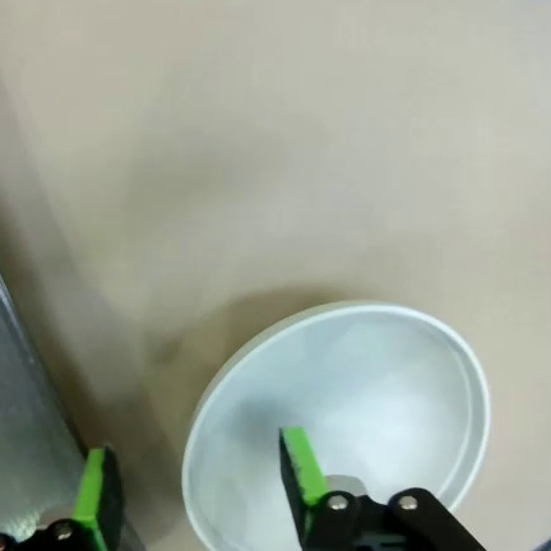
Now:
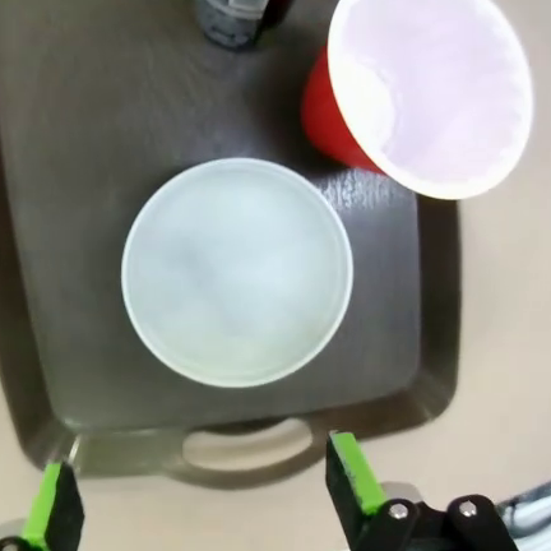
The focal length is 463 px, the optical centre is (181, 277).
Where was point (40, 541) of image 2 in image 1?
on the gripper
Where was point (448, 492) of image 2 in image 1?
out of view
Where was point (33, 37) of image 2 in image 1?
out of view
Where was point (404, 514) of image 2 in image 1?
on the gripper
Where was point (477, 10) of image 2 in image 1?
out of view
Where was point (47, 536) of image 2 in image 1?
on the gripper
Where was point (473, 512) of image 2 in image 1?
on the gripper
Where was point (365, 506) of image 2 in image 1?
on the gripper
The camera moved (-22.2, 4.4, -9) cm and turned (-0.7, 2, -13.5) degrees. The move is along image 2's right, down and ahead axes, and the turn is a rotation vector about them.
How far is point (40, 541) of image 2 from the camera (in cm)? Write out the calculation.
Same point in image 1: it moves with the camera, so can't triangulate
Estimated depth ≈ 8.7 cm
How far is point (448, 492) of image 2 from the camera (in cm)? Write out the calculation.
Same point in image 1: out of view, so can't triangulate
Estimated depth ≈ 30.8 cm
